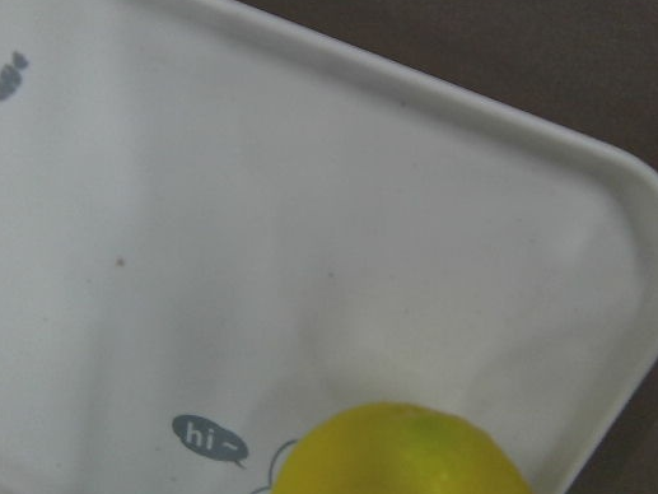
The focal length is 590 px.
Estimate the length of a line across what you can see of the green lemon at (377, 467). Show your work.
Physical size ≈ 5.4 cm
Edges: (283, 467), (514, 467)
Apparent size = 514 − 283 = 231 px
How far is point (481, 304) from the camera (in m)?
0.17
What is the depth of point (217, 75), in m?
0.16
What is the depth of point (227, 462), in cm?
20.7
